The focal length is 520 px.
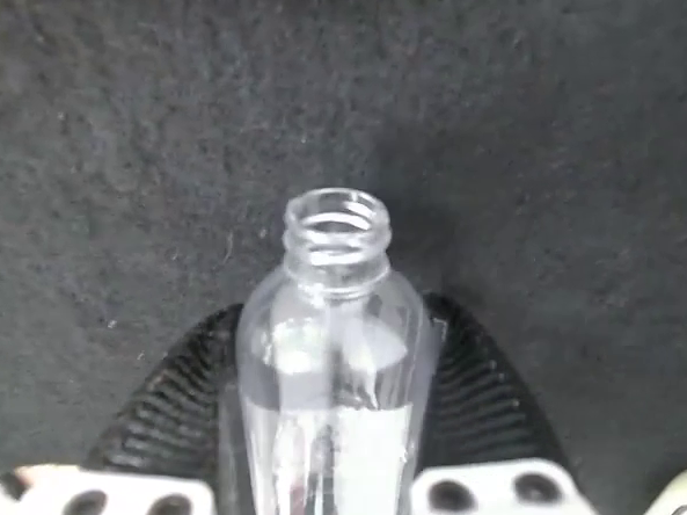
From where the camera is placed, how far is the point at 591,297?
0.12 metres

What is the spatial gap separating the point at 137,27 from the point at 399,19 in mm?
51

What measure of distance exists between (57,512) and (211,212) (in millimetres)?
68

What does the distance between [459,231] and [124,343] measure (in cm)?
10.2

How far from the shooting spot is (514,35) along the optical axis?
0.09 meters

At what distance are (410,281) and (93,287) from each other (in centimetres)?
8.6

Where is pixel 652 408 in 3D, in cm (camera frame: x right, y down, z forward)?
(7.9, 3.9, 13.5)

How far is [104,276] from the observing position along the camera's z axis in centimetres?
14.1

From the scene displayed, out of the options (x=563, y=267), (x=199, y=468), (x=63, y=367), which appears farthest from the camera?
(x=63, y=367)

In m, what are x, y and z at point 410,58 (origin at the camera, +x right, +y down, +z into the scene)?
(0.013, -0.037, 0.098)

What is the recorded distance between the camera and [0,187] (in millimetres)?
129

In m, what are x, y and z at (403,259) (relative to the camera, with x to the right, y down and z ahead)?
(0.014, 0.000, 0.121)

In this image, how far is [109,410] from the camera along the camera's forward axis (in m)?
0.17

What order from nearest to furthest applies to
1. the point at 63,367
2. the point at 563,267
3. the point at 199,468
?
the point at 199,468, the point at 563,267, the point at 63,367

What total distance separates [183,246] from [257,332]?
3.1 centimetres

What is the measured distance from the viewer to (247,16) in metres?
0.10

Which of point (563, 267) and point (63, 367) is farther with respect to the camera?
point (63, 367)

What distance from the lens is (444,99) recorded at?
10.1 cm

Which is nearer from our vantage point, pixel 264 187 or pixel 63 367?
pixel 264 187

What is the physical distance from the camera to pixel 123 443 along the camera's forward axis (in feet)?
0.29

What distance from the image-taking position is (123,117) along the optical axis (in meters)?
0.11

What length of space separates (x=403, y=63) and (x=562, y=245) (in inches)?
2.04
